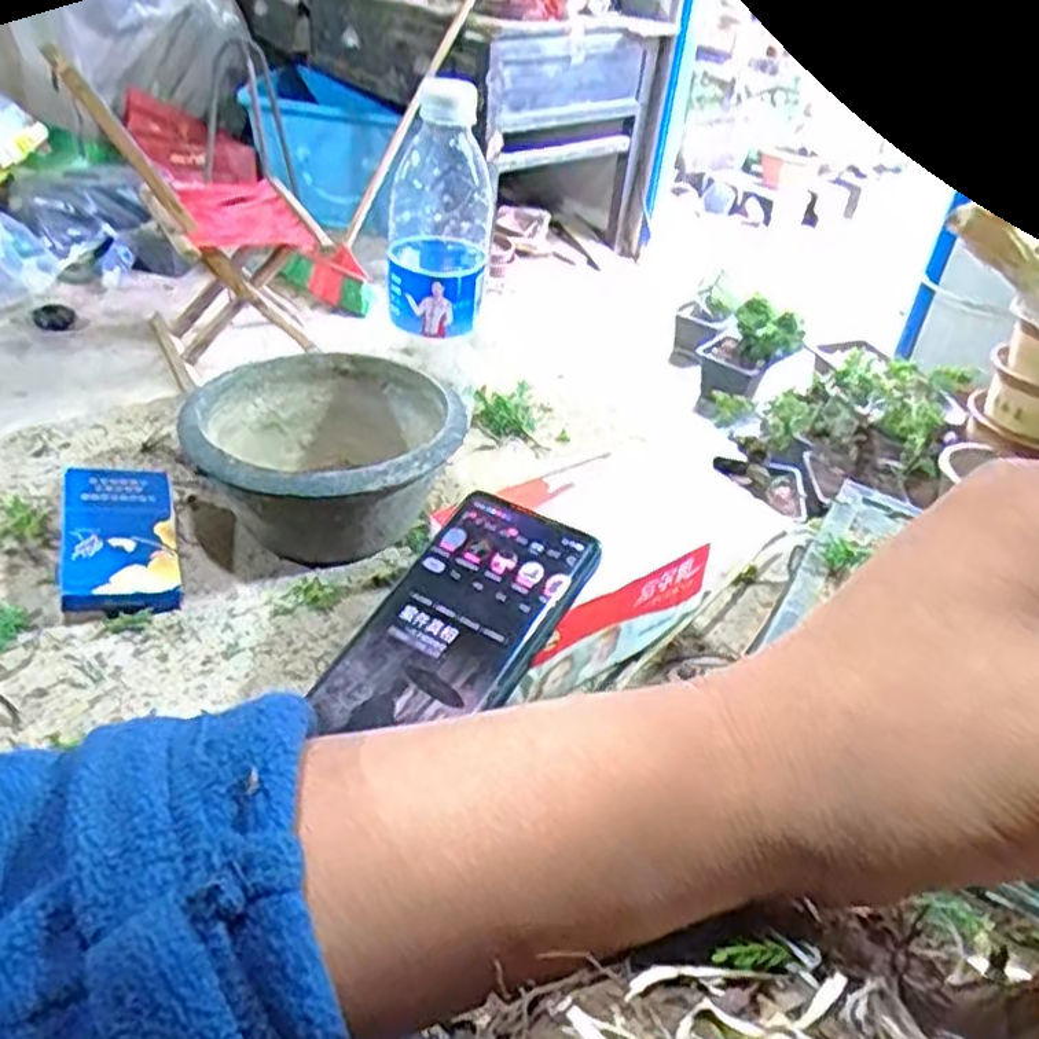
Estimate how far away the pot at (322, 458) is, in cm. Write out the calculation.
Opposite edges: (176, 430), (467, 430)
Physical size ≈ 16.8 cm
Apparent size = 467 − 176 = 291 px
Focal length ≈ 890 px
Distance = focal length × physical size / apparent size = 890 × 16.8 / 291 = 51.4 cm
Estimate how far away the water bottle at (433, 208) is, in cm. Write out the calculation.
Opposite edges: (451, 78), (431, 338)
Physical size ≈ 15.7 cm
Apparent size = √((451 − 431)² + (338 − 78)²) = 261 px
Distance = focal length × physical size / apparent size = 890 × 15.7 / 261 = 53.5 cm
